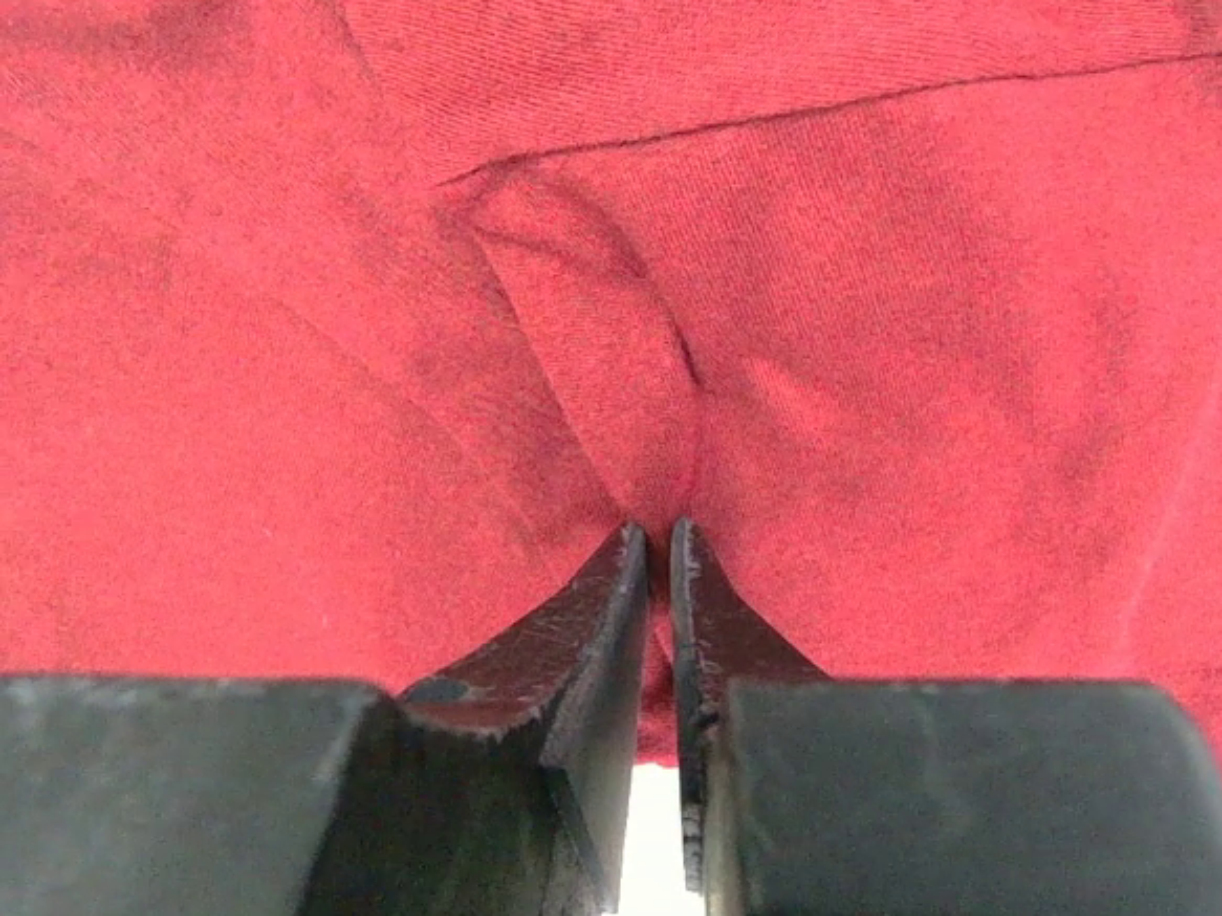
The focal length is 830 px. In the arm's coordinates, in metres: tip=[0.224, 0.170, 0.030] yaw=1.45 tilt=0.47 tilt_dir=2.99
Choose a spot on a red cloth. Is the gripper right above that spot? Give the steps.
Red cloth: pixel (910, 263)
Going straight down, the gripper lands at: (658, 522)
Error right in the image: about 0.042 m
Error up in the image: about 0.048 m
Image right, in the arm's axes = (cos(yaw), sin(yaw)) = (cos(1.45), sin(1.45)) = (0.121, 0.993)
Image up, in the arm's axes = (-sin(yaw), cos(yaw)) = (-0.993, 0.121)
Move = error right * image right + error up * image up = 0.042 * (0.121, 0.993) + 0.048 * (-0.993, 0.121) = (-0.043, 0.048) m
Target = tip + move = (0.224, 0.170) + (-0.043, 0.048) = (0.181, 0.218) m
Distance to move = sqrt((-0.043)^2 + 0.048^2) = 0.064 m
Lined up (within 0.02 m)? 0.064 >= 0.02, so no
